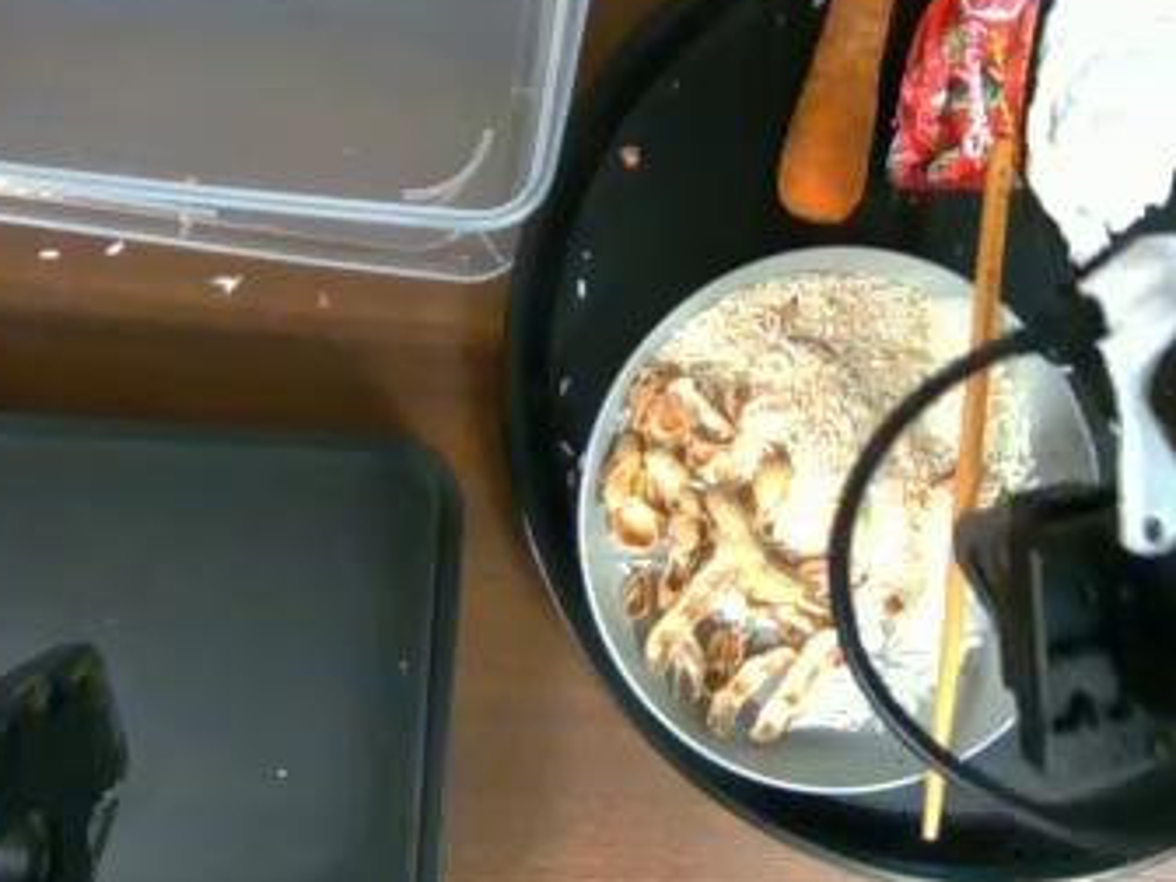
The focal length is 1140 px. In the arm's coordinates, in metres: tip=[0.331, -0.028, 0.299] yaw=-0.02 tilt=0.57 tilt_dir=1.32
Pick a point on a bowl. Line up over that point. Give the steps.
Bowl: pixel (838, 764)
Where the gripper would land: (550, 481)
Offset right in the picture ≈ 0.102 m
Offset up in the picture ≈ -0.099 m
Picture right, in the arm's axes = (cos(yaw), sin(yaw)) = (cos(-0.02), sin(-0.02)) = (1.000, -0.020)
Picture up, in the arm's axes = (-sin(yaw), cos(yaw)) = (0.020, 1.000)
Move = offset right × picture right + offset up × picture up = 0.102 × (1.000, -0.020) + (-0.099) × (0.020, 1.000) = (0.100, -0.101) m
Target = tip + move = (0.331, -0.028) + (0.100, -0.101) = (0.431, -0.129) m
Distance to move = √(0.100² + (-0.101)²) = 0.142 m
Lined up before the move (within 0.02 m)? 0.142 ≥ 0.02, so no
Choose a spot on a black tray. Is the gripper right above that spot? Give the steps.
Black tray: pixel (659, 215)
Where the gripper would land: (550, 481)
Offset right in the picture ≈ 0.038 m
Offset up in the picture ≈ 0.094 m
Picture right, in the arm's axes = (cos(yaw), sin(yaw)) = (cos(-0.02), sin(-0.02)) = (1.000, -0.020)
Picture up, in the arm's axes = (-sin(yaw), cos(yaw)) = (0.020, 1.000)
Move = offset right × picture right + offset up × picture up = 0.038 × (1.000, -0.020) + 0.094 × (0.020, 1.000) = (0.040, 0.093) m
Target = tip + move = (0.331, -0.028) + (0.040, 0.093) = (0.371, 0.065) m
Distance to move = √(0.040² + 0.093²) = 0.101 m
Lined up (within 0.02 m)? 0.101 ≥ 0.02, so no
